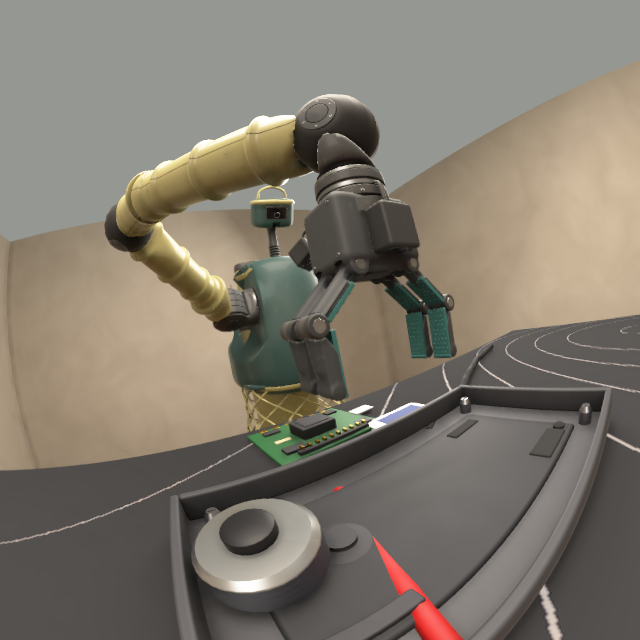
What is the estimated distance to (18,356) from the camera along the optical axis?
1.410m

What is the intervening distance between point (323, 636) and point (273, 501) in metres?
0.102

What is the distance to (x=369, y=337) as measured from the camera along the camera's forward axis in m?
3.126

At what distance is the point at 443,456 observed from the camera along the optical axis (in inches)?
9.22

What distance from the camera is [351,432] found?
0.378 meters

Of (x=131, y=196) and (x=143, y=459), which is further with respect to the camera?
(x=143, y=459)

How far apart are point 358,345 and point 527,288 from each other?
1842mm

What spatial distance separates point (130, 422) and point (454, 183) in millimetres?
3507

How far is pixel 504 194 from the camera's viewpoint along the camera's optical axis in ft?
5.566

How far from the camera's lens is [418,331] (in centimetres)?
26.3

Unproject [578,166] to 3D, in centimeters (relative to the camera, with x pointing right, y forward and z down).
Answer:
(175.7, 110.1, -104.3)

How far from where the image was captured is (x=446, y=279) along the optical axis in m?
2.381

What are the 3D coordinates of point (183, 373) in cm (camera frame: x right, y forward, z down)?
(-117.5, 217.8, 46.0)

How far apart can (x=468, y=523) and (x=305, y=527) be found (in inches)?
4.27

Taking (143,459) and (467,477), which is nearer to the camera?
(467,477)

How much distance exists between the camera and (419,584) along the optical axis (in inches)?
3.76

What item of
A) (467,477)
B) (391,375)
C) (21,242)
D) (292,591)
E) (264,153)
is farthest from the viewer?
(391,375)

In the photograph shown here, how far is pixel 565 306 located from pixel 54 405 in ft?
13.507

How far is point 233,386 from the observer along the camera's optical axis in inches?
93.40

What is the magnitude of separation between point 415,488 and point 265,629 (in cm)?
16.1

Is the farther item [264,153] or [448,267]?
[448,267]

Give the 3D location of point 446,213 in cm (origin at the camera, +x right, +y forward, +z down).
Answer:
(114.9, 223.4, -96.8)

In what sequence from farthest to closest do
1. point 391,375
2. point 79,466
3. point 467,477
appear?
point 391,375 → point 79,466 → point 467,477
